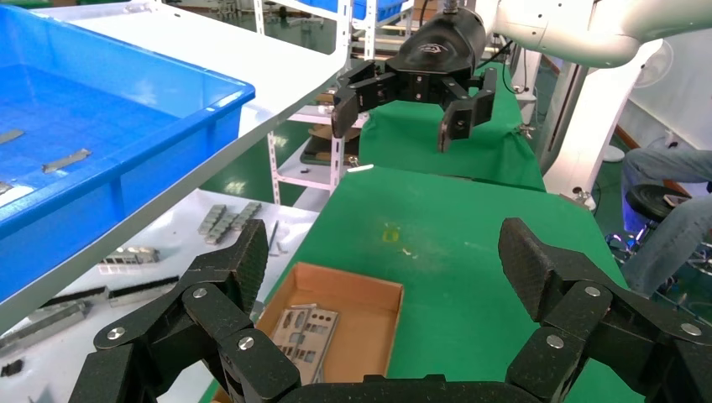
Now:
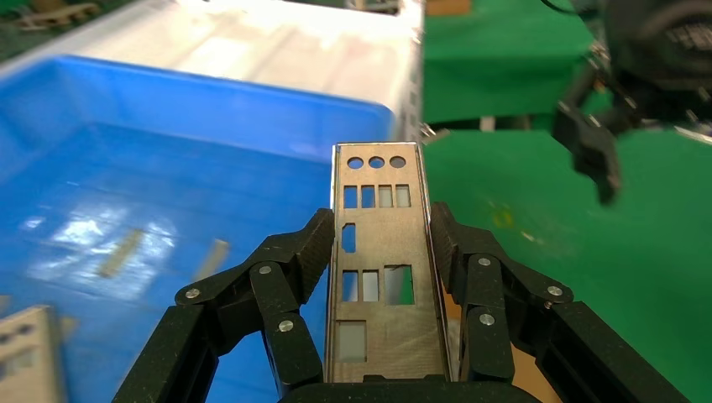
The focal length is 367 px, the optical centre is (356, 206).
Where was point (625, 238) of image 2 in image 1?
[486, 264]
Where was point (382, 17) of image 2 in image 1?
[315, 55]
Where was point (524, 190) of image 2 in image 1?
[417, 217]
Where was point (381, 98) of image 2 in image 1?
[276, 100]
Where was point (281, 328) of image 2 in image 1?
on the gripper
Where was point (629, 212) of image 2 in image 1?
[496, 246]
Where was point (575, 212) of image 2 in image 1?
[452, 240]
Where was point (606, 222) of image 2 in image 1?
[475, 250]
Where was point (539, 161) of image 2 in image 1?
[438, 199]
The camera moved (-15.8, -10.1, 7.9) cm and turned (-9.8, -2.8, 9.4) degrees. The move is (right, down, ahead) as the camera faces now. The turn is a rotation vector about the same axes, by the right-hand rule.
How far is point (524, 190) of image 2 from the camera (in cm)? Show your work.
Match in image 1: (417, 217)
Lens distortion: small
Corrected for the turn = (417, 217) rotated by (9.8, 2.8, -9.4) degrees = (432, 142)
Parallax in x = 432 - 524 = -92 px
Pixels from centre = 432 - 356 = 76 px
Depth = (focal length · move right - pixels from centre · move ahead) / parallax = (367 · (-15.8) - 76 · 7.9) / (-92) = (-5798.6 - 600.4) / (-92) = -6399 / (-92) = 69.6 cm
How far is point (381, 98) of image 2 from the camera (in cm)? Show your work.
Match in image 1: (276, 100)
Lens distortion: small
Corrected for the turn = (276, 100) rotated by (9.8, 2.8, -9.4) degrees = (268, 44)
Parallax in x = 268 - 381 = -113 px
Pixels from centre = 268 - 356 = -88 px
Depth = (focal length · move right - pixels from centre · move ahead) / parallax = (367 · (-15.8) - (-88) · 7.9) / (-113) = (-5798.6 - (-695.2)) / (-113) = -5103.4 / (-113) = 45.2 cm
